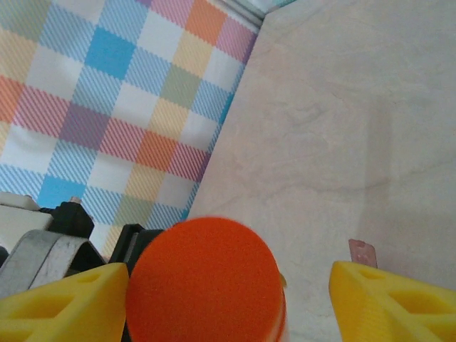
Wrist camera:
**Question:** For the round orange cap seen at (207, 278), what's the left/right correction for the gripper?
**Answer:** In the left-right direction, the round orange cap seen at (207, 278) is displaced from the claw by 0.007 meters to the left.

